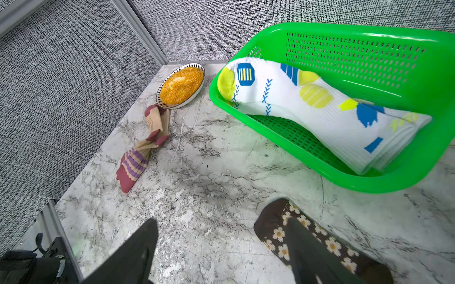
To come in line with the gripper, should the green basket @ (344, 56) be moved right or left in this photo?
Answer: left
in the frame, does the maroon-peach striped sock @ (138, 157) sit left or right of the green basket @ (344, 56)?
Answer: left
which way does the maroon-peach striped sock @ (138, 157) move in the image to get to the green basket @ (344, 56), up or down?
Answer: up
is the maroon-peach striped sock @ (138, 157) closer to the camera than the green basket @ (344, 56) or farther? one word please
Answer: farther
